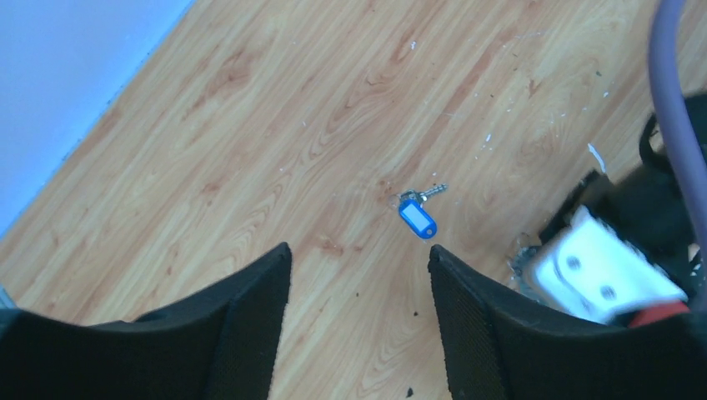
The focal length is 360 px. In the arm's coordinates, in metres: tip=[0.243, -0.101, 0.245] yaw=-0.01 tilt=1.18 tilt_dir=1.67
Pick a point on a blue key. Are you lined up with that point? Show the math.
Blue key: pixel (418, 219)
Where the gripper would land, going straight down: (420, 286)
Error right in the image ~ 0.000 m
Error up in the image ~ 0.069 m
Image right, in the arm's axes = (cos(yaw), sin(yaw)) = (cos(-0.01), sin(-0.01)) = (1.000, -0.010)
Image up, in the arm's axes = (-sin(yaw), cos(yaw)) = (0.010, 1.000)
Move = error right * image right + error up * image up = 0.000 * (1.000, -0.010) + 0.069 * (0.010, 1.000) = (0.001, 0.069) m
Goal = tip + move = (0.243, -0.101) + (0.001, 0.069) = (0.244, -0.032) m
Length of the move = sqrt(0.001**2 + 0.069**2) = 0.069 m
Lined up (within 0.02 m)? 0.069 >= 0.02, so no
